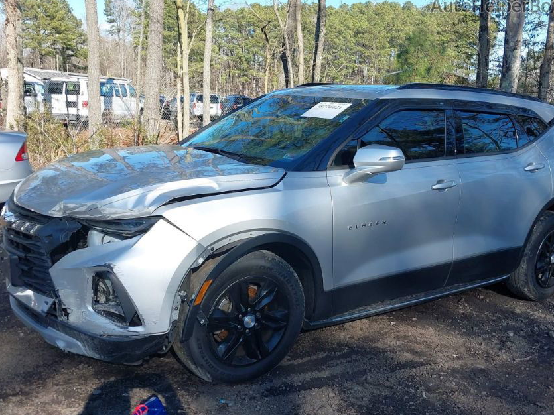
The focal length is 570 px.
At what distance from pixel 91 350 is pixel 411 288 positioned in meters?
2.29

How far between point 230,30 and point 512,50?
41.3m

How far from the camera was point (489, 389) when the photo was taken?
142 inches

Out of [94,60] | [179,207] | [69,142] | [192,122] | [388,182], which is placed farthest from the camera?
[192,122]

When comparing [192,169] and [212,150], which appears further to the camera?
[212,150]

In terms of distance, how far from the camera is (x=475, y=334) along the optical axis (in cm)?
449

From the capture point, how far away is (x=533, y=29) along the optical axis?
23.1 m

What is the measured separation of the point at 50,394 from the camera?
326 centimetres

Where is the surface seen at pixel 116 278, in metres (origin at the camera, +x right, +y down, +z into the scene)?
(-0.82, 0.37, 2.94)

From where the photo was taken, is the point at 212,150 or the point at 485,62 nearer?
the point at 212,150

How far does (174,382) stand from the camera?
3.46m

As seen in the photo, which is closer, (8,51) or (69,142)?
(69,142)

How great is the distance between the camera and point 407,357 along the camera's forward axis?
157 inches

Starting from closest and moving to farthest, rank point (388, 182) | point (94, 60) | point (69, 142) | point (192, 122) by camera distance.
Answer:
point (388, 182)
point (69, 142)
point (94, 60)
point (192, 122)

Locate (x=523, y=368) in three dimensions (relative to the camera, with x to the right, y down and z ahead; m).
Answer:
(1.72, 1.12, 3.95)

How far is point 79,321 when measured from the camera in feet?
10.1

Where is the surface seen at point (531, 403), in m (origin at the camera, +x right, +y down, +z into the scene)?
(1.56, 1.20, 3.45)

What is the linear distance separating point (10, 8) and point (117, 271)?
578 inches

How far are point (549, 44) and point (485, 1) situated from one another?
207 inches

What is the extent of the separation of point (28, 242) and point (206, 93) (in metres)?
16.2

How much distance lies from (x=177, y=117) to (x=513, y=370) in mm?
11742

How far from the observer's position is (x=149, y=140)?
35.8 feet

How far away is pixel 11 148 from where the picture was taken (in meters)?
7.41
